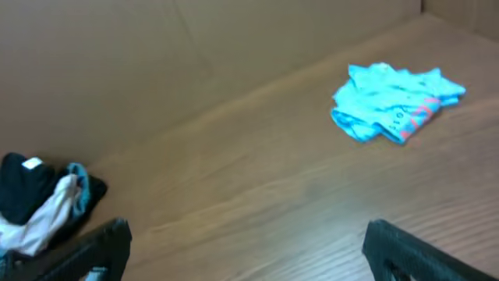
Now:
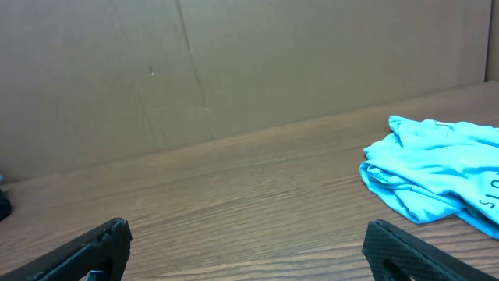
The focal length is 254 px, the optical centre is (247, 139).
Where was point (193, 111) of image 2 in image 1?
[206, 85]
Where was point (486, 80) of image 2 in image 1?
[422, 11]
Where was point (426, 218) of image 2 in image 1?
[366, 138]
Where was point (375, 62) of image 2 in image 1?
[337, 17]
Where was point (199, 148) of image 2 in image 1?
[218, 112]
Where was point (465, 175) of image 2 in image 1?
[386, 110]
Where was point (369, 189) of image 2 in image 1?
[337, 125]
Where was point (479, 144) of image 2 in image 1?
[394, 90]
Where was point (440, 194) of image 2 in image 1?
[372, 124]
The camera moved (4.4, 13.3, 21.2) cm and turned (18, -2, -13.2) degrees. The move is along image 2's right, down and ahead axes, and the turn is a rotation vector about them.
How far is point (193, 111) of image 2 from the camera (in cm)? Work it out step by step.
Same point in image 1: (206, 85)
Lens distortion: small
Corrected for the turn = (206, 85) rotated by (-18, 2, 13.2) degrees = (220, 158)
Disparity in y = 158 − 111 = 47 px
Pixels from centre = 158 − 139 = 19 px
Depth = (focal length × move down − pixels from centre × move ahead) / disparity = (254 × 13.3 − 19 × 21.2) / 47 = (3378.2 − 402.8) / 47 = 2975.4 / 47 = 63.3 cm
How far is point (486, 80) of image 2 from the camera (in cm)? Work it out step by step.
Same point in image 1: (422, 11)
Lens distortion: small
Corrected for the turn = (422, 11) rotated by (-18, 2, 13.2) degrees = (436, 138)
Disparity in y = 138 − 80 = 58 px
Pixels from centre = 138 − 139 = -1 px
Depth = (focal length × move down − pixels from centre × move ahead) / disparity = (254 × 13.3 − (-1) × 21.2) / 58 = (3378.2 − (-21.2)) / 58 = 3399.4 / 58 = 58.6 cm
